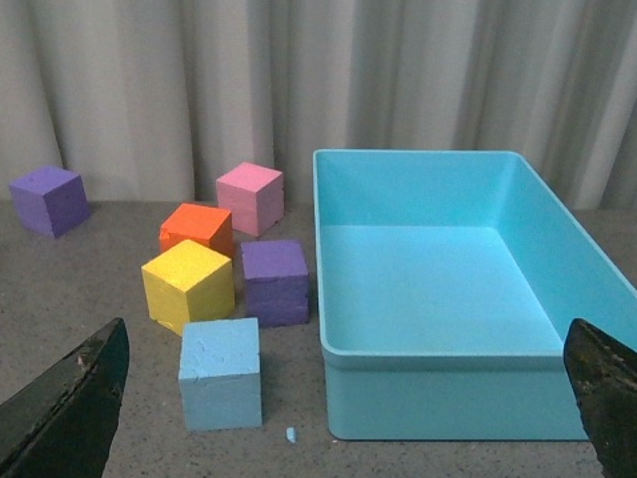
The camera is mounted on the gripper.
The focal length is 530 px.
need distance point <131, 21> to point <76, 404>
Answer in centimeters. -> The 3D distance between point <131, 21> and point <76, 404> comes to 59.7cm.
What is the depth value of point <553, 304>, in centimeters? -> The depth of point <553, 304> is 52.1cm.
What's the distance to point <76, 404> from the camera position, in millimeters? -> In this image, the depth of point <76, 404> is roughly 78mm.
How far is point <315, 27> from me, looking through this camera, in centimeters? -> From where the picture was taken, point <315, 27> is about 63.9cm away.
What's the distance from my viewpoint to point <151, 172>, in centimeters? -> Along the camera's viewing axis, point <151, 172> is 68.7cm out.
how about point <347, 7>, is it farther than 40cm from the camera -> Yep.
